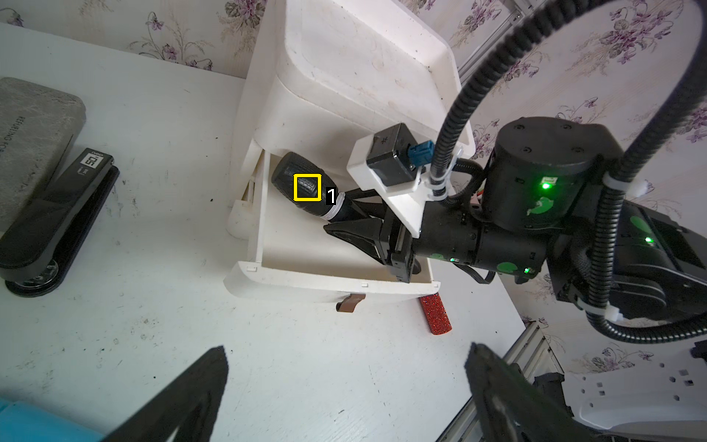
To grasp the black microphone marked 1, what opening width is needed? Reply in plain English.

About 0.041 m.

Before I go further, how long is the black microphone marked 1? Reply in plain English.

Estimated 0.090 m.

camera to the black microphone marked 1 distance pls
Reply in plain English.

Roughly 0.242 m from the viewpoint.

